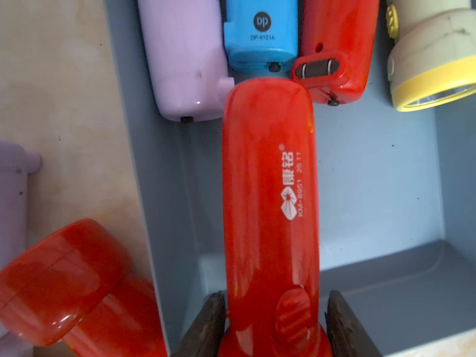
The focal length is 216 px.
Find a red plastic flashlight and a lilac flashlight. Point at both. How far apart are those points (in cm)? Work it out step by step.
Red plastic flashlight: at (268, 201), depth ≈ 6.2 cm
Lilac flashlight: at (183, 59), depth ≈ 9.0 cm
Offset in the image plane ≈ 6.4 cm
Depth offset = 9.0 - 6.2 = 2.8 cm
Distance = √(offset in the image plane² + depth offset²) = √(6.4² + 2.8²) = 7.0 cm
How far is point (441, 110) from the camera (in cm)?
14.1
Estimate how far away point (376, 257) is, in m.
0.141
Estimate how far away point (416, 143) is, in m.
0.140
